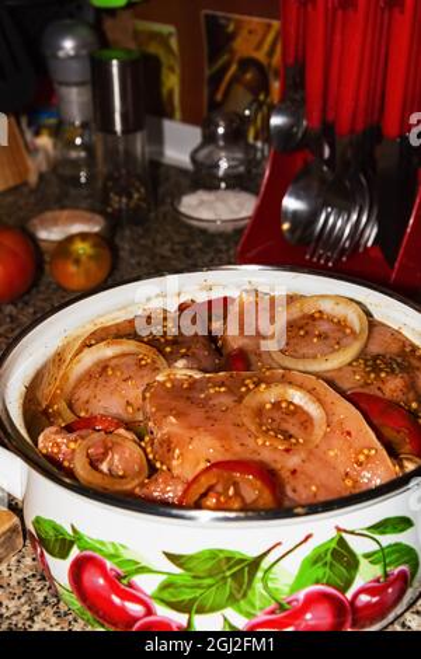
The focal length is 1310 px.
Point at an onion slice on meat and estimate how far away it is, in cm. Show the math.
Position in the image: (86, 363)
Endpoints: (47, 408), (139, 341)
Apparent span = sqrt((139 - 47)^2 + (408 - 341)^2) = 114 px
Real span: about 6.8 cm
Distance from the camera = focal length * real span / apparent span = 1310 * 6.8 / 114 = 78.1 cm
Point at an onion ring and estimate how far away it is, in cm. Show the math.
Position in the image: (333, 310)
Endpoints: (292, 369), (355, 303)
Apparent span = sqrt((355 - 292)^2 + (369 - 303)^2) = 91 px
Real span: about 5.4 cm
Distance from the camera = focal length * real span / apparent span = 1310 * 5.4 / 91 = 77.7 cm
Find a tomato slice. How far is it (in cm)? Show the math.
Position in the image: (233, 487)
Endpoints: (185, 488), (278, 487)
Apparent span = sqrt((278 - 185)^2 + (488 - 487)^2) = 93 px
Real span: about 4.6 cm
Distance from the camera = focal length * real span / apparent span = 1310 * 4.6 / 93 = 64.8 cm
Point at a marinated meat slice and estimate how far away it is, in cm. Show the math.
Position in the image: (285, 432)
Endpoints: (145, 407), (392, 463)
Apparent span = sqrt((392 - 145)^2 + (463 - 407)^2) = 253 px
Real span: about 13.1 cm
Distance from the camera = focal length * real span / apparent span = 1310 * 13.1 / 253 = 67.8 cm
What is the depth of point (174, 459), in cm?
67.7
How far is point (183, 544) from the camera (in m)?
0.628
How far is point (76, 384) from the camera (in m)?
0.777
